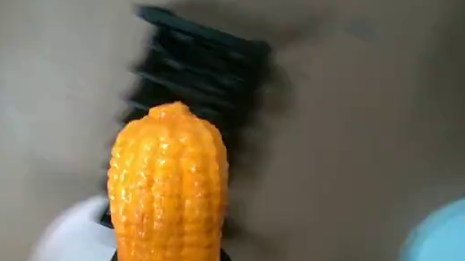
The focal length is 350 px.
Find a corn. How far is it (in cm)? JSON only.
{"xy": [168, 164], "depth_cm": 11.5}
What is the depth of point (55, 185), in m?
0.454
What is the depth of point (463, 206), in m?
0.365
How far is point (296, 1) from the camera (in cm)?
33.7
